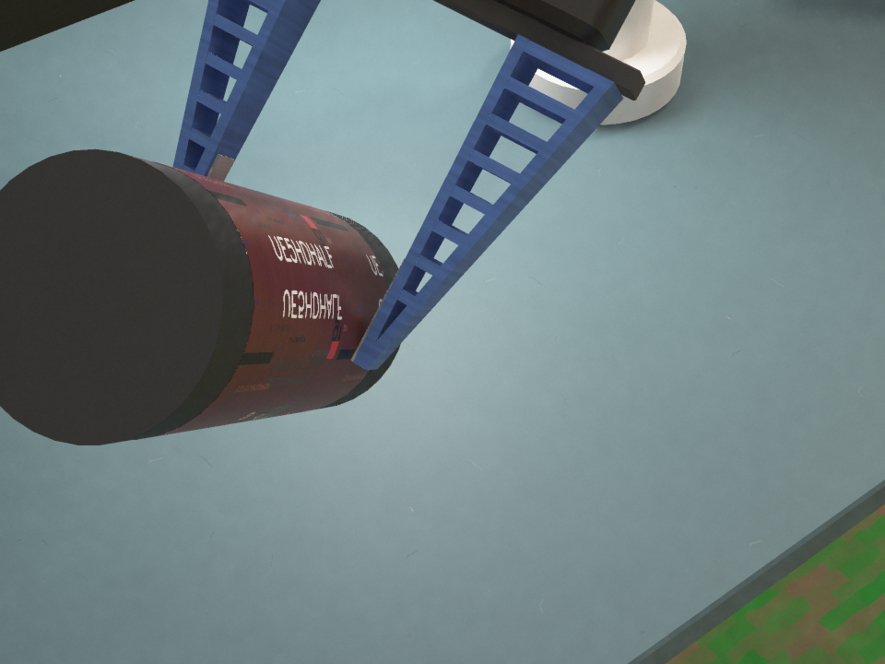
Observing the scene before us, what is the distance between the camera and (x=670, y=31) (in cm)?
81.1

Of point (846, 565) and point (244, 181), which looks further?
point (846, 565)

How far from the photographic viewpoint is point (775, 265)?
71.9 cm

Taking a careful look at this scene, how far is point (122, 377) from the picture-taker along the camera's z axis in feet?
0.81

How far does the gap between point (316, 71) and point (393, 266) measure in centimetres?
51.8

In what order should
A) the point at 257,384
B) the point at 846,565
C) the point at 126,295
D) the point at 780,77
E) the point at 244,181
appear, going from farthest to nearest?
the point at 846,565 → the point at 780,77 → the point at 244,181 → the point at 257,384 → the point at 126,295

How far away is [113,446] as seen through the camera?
2.106ft

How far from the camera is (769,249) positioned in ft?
2.38

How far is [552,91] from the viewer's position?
79.0cm

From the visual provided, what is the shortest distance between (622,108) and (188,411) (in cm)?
58.7

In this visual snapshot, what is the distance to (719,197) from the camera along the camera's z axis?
757 mm

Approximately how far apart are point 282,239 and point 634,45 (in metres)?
0.56

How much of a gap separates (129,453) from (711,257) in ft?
1.15

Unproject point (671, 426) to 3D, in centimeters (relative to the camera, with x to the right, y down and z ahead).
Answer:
(12.1, 5.0, 64.4)

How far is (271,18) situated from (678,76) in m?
0.53

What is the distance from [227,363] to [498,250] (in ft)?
1.61

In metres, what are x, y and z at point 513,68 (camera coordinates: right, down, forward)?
(0.018, -0.067, 0.309)

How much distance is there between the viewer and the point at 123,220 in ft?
0.81

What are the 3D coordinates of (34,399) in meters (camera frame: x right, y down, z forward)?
(-0.084, 0.014, 0.251)

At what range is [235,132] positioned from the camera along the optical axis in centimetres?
33.8

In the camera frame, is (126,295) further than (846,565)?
No

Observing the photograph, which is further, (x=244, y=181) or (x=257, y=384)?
(x=244, y=181)

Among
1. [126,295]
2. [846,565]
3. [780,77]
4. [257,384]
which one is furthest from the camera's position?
[846,565]
